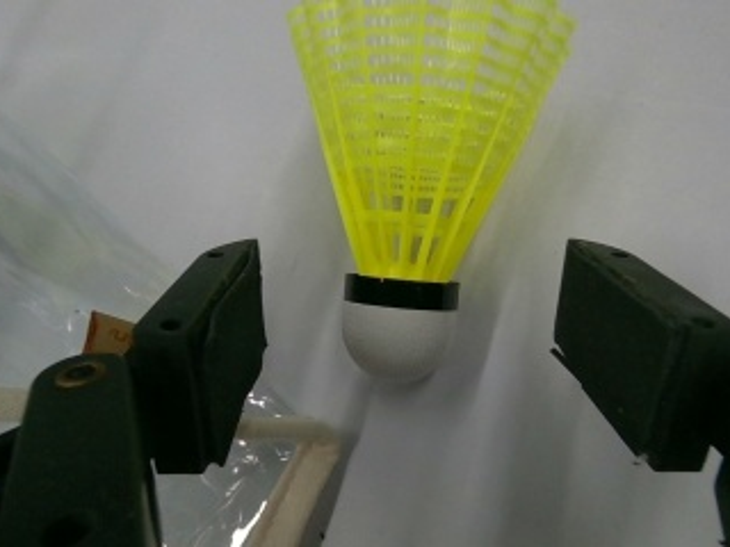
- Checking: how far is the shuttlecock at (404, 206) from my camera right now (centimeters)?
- Approximately 9.1 centimeters.
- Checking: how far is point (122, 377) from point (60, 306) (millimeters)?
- Approximately 114 millimeters.
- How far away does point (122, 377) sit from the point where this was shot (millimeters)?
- Approximately 66 millimeters.
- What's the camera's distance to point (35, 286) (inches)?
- Approximately 6.5 inches.
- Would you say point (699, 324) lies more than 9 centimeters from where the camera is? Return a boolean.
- False
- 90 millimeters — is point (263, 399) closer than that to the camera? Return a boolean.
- False
